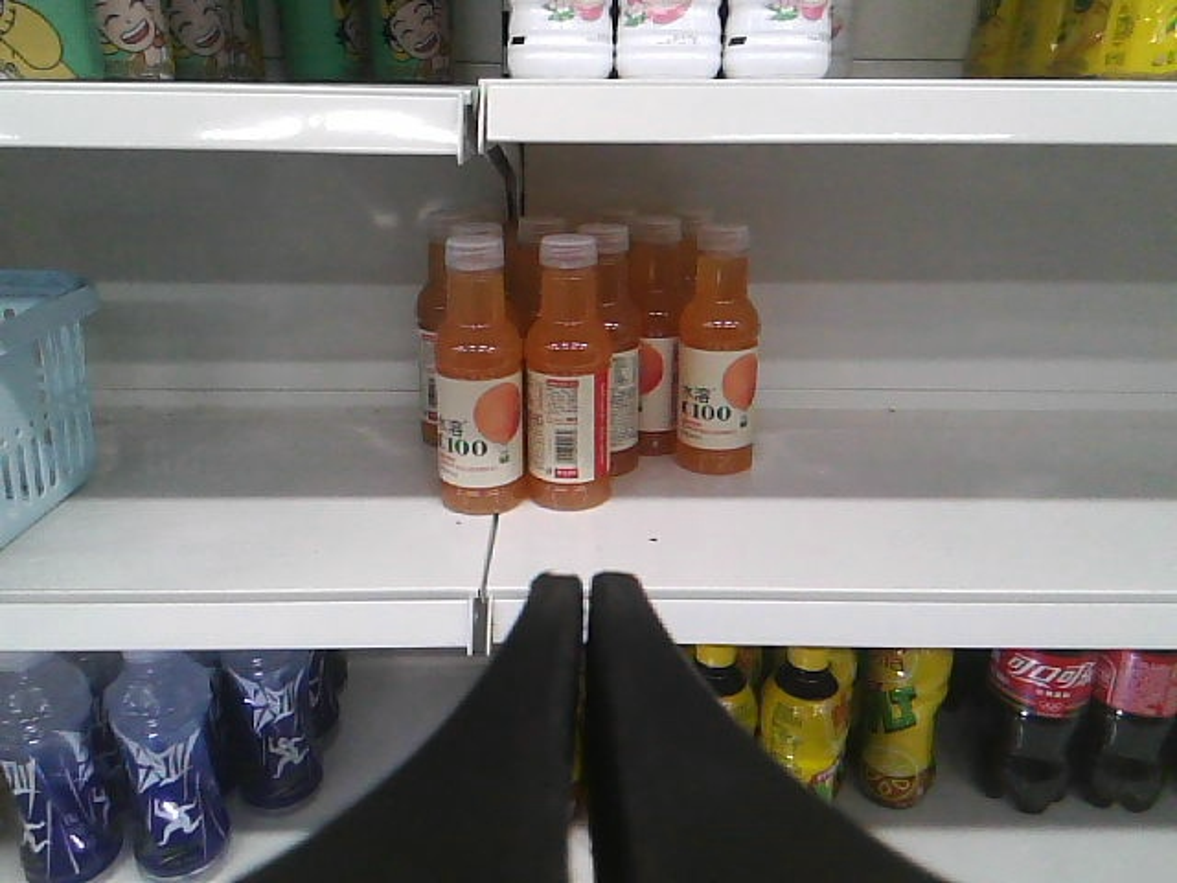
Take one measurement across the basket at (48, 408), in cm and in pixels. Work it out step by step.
Actual size ≈ 17.7 cm
Edges: (48, 273), (48, 510)
Size in pixels = 510 - 273 = 237 px
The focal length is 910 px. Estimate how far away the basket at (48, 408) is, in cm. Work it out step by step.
Depth = focal length × actual size / size in pixels = 910 × 17.7 / 237 = 68.0 cm
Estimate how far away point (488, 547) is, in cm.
62.2
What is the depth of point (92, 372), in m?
0.868
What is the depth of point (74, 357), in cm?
66.6
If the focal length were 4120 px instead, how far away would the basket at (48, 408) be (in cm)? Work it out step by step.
Depth = focal length × actual size / size in pixels = 4120 × 17.7 / 237 = 307.7 cm
